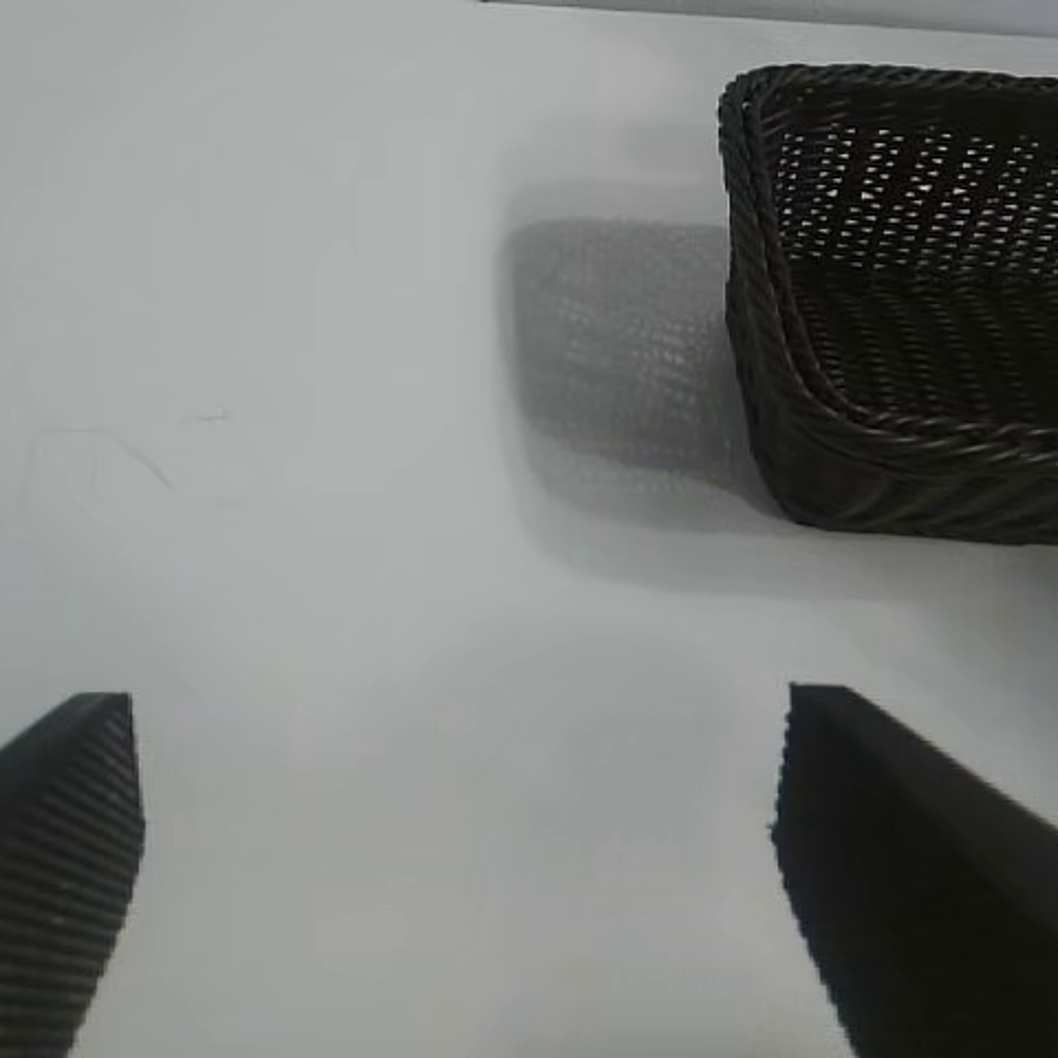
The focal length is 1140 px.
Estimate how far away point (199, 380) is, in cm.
46.8
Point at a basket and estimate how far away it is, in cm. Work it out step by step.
Position in the image: (944, 298)
Edge pixels: (940, 71), (940, 534)
Apparent span = 534 − 71 = 463 px
Real span ≈ 19.4 cm
Distance = focal length × real span ÷ apparent span = 1140 × 19.4 ÷ 463 = 47.8 cm
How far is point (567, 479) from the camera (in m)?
0.451
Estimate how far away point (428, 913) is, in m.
0.343
